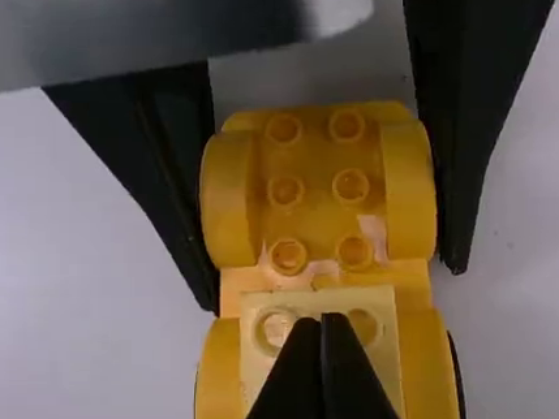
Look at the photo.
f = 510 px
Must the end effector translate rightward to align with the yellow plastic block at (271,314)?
nope
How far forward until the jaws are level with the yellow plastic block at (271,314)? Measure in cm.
0.8 cm
